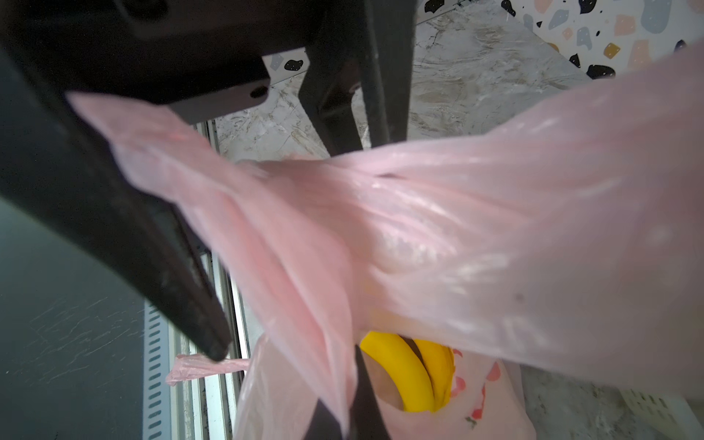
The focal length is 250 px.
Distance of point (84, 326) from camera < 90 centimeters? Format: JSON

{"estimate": true}

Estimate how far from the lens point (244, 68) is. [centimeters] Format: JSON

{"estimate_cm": 8.7}

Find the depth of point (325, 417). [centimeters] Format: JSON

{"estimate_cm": 6.2}

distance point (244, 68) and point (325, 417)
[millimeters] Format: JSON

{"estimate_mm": 104}

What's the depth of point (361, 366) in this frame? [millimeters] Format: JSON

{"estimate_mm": 76}

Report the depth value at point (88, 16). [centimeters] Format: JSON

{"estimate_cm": 5.3}

